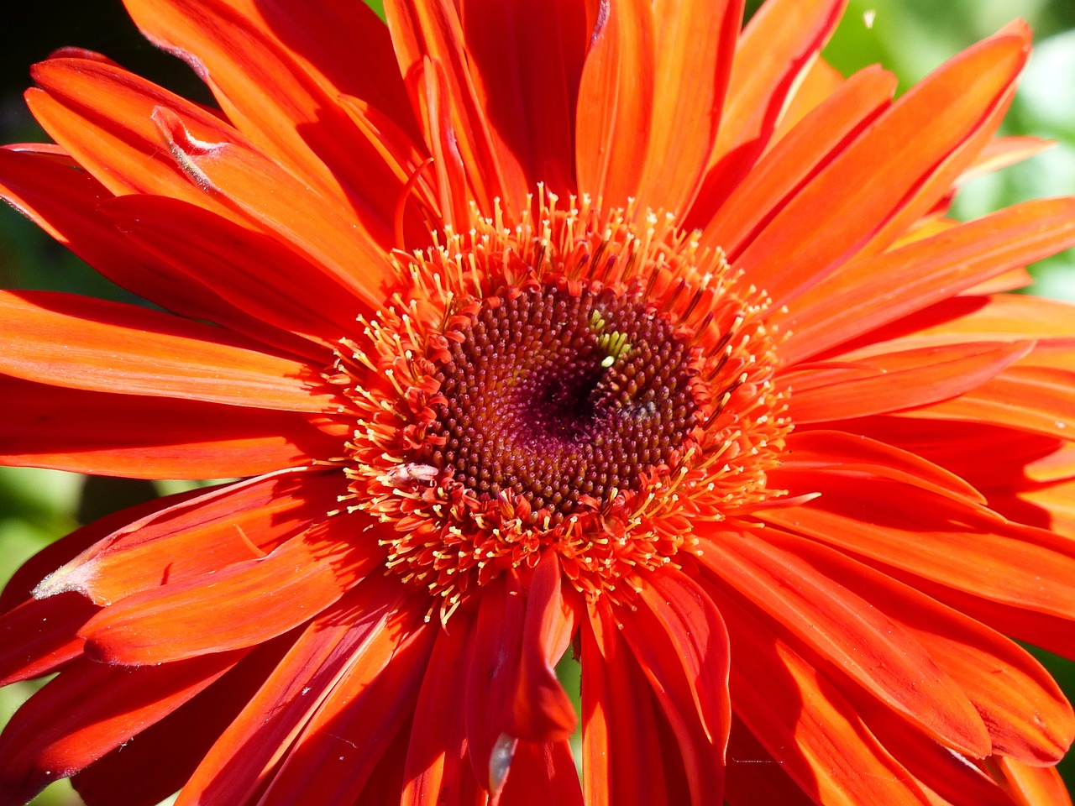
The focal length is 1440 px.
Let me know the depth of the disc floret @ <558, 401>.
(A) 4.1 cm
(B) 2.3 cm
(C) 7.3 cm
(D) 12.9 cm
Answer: (D) 12.9 cm
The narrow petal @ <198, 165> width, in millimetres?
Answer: 7 mm.
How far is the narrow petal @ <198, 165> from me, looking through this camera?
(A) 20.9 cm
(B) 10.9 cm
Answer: (B) 10.9 cm
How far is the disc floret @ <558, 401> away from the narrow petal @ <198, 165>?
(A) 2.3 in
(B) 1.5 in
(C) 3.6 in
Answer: (B) 1.5 in
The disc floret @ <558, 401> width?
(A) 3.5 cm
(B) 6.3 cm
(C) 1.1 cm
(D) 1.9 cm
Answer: (A) 3.5 cm
